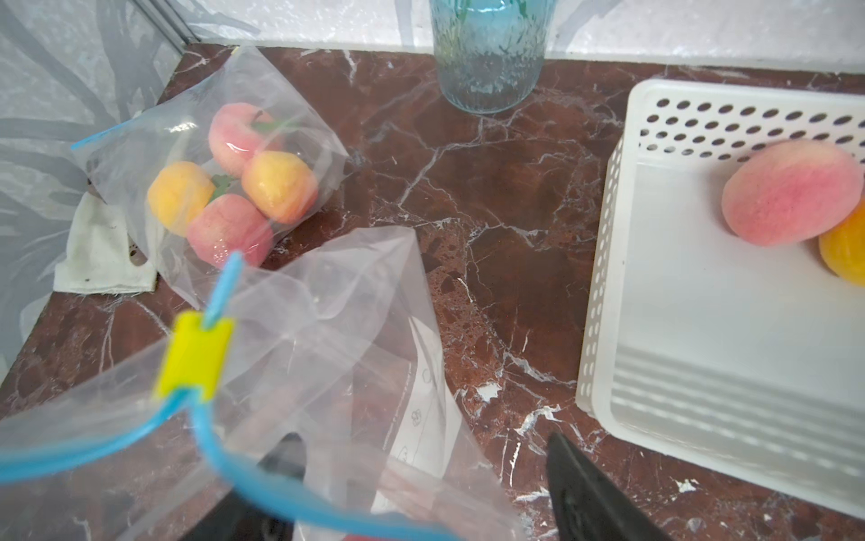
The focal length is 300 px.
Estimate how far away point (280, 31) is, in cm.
46.7
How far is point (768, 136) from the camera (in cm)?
25.2
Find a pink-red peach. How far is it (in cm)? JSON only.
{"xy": [235, 141], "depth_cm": 32.0}
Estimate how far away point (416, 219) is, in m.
0.335
